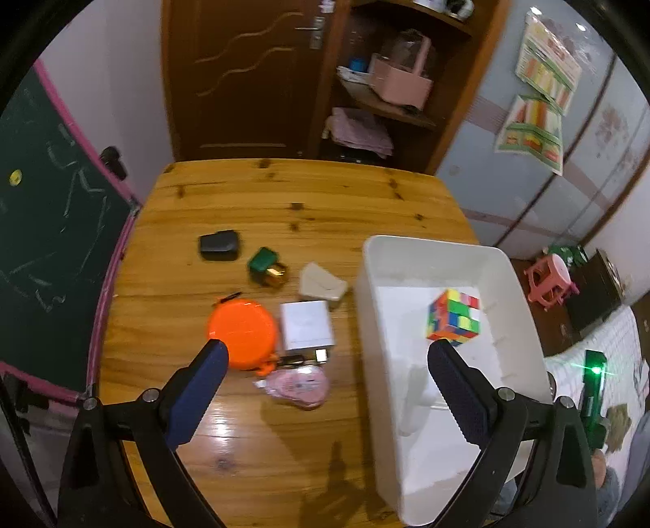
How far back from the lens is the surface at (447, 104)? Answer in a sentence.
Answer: The camera depth at the surface at (447, 104) is 634 millimetres.
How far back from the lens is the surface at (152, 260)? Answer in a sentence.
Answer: The camera depth at the surface at (152, 260) is 308 millimetres.
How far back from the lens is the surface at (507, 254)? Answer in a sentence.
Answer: The camera depth at the surface at (507, 254) is 1416 millimetres.
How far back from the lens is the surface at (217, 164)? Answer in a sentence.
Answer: The camera depth at the surface at (217, 164) is 447 millimetres.
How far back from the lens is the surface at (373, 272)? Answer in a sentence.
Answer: The camera depth at the surface at (373, 272) is 336 millimetres.
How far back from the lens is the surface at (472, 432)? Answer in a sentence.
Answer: The camera depth at the surface at (472, 432) is 61 millimetres.
